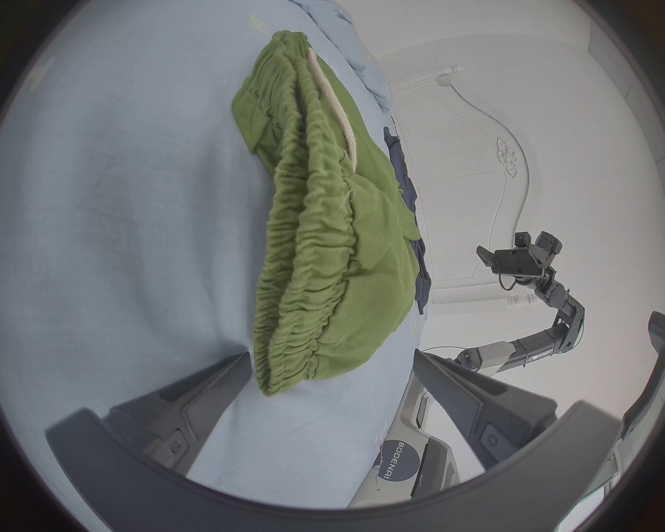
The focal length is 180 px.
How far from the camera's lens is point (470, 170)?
68.7cm

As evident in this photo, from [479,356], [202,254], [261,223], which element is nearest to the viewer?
[202,254]

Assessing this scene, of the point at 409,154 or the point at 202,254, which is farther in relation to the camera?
the point at 409,154

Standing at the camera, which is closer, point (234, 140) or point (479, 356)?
point (234, 140)

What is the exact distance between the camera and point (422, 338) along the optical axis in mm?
596

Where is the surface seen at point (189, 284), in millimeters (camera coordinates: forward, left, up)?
(60, 56, -7)

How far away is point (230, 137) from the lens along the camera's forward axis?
0.262ft

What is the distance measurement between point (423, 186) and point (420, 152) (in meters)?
0.201

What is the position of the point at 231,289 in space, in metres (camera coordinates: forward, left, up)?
(0.076, 0.046, -0.011)

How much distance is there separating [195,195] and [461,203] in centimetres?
100.0

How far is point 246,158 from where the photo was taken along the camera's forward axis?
3.55 inches

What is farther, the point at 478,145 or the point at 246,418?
the point at 478,145

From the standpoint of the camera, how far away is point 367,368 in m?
0.185

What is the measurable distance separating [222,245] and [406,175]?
83.3cm

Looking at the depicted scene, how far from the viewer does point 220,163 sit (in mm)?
76

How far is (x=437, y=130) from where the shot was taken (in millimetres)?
743

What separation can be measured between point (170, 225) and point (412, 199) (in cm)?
89.2

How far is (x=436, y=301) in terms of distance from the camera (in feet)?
2.773

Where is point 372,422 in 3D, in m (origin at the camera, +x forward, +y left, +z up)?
(0.183, -0.052, -0.201)

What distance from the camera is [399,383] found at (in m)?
0.301

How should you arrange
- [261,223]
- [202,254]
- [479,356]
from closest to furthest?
[202,254] < [261,223] < [479,356]

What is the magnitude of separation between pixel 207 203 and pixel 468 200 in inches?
39.66

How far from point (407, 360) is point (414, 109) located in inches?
49.58
